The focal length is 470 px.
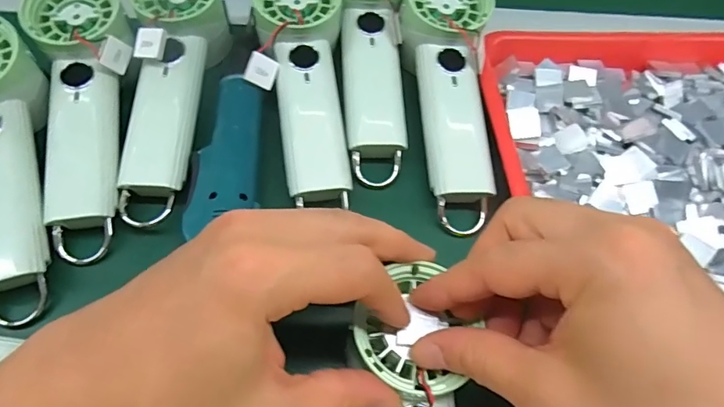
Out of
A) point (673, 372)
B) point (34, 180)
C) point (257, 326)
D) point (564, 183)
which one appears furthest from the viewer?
point (564, 183)

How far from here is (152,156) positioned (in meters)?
0.292

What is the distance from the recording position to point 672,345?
0.466 feet

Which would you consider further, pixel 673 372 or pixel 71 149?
pixel 71 149

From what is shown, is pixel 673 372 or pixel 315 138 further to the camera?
pixel 315 138

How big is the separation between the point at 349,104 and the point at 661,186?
214mm

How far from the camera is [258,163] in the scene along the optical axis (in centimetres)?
30.5

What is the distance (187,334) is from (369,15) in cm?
26.8

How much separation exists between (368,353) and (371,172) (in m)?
0.136

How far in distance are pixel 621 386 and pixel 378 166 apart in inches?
8.08

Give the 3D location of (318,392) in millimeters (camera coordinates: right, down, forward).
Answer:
(-18, 75, 189)

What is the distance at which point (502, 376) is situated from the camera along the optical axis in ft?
0.604

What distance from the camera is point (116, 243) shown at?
28.5 centimetres

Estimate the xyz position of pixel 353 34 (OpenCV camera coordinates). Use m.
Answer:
(-0.006, -0.125, 0.340)

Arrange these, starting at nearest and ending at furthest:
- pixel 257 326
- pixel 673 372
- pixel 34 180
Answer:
pixel 673 372 < pixel 257 326 < pixel 34 180

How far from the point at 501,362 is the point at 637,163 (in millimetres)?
214

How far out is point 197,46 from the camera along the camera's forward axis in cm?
31.8

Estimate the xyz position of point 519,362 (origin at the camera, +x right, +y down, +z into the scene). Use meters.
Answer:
(0.058, 0.059, 0.179)

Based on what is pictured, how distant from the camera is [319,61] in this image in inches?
12.62

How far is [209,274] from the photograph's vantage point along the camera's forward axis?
165 mm

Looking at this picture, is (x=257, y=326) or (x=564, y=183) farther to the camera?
(x=564, y=183)

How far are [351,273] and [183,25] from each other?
0.752 ft

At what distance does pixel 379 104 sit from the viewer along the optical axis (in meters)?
0.325
